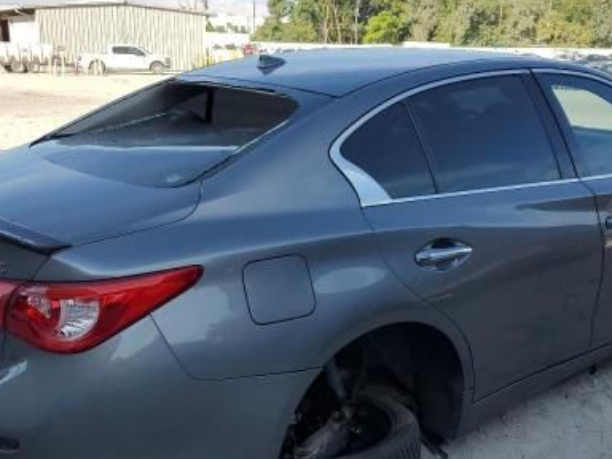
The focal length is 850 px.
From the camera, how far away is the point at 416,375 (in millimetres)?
3200

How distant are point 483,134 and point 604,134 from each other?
2.90 feet

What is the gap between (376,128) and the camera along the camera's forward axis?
9.66 feet

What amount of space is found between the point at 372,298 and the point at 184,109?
4.02ft

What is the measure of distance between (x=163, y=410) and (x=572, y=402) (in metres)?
2.25

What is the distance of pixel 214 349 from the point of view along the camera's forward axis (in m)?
2.34

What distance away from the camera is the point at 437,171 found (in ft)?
9.96

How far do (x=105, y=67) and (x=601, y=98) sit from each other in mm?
40626

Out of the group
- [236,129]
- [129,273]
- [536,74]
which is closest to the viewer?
[129,273]

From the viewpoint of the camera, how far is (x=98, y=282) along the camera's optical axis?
88.9 inches

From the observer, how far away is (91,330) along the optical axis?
226cm

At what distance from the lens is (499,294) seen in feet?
10.0

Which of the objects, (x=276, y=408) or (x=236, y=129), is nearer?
(x=276, y=408)

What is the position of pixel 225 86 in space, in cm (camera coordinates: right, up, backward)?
(-31, 55, -334)

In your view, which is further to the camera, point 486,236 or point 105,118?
point 105,118

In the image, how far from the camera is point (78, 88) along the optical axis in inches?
1157

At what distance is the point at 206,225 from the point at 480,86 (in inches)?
56.9

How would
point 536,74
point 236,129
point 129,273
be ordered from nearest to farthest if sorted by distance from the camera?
point 129,273 < point 236,129 < point 536,74

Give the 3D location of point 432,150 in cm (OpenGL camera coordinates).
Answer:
(46, 29, -307)

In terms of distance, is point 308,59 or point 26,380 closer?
point 26,380

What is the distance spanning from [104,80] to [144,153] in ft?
112

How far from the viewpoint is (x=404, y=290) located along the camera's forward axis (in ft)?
8.95

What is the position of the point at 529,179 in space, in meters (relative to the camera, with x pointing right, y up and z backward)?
(0.89, 0.20, -3.32)
